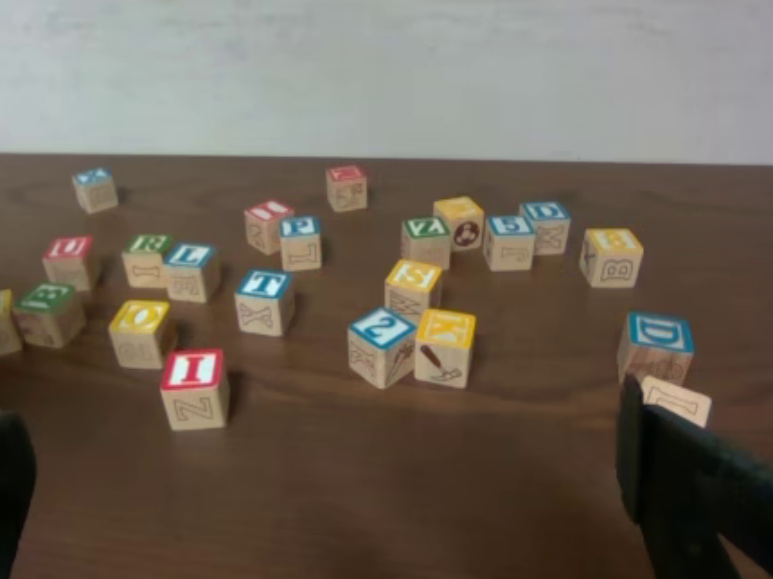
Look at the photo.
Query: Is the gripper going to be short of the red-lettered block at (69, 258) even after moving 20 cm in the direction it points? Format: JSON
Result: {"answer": true}
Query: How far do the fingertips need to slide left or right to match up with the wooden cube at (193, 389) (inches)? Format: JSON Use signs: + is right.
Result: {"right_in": -2.6}
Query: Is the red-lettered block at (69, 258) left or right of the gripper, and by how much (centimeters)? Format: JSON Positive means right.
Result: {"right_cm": -18.2}
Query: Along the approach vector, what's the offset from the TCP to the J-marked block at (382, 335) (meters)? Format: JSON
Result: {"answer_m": 0.204}
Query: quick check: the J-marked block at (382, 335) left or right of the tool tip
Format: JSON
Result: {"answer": "right"}
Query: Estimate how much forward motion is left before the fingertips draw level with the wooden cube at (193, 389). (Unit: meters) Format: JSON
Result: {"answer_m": 0.169}
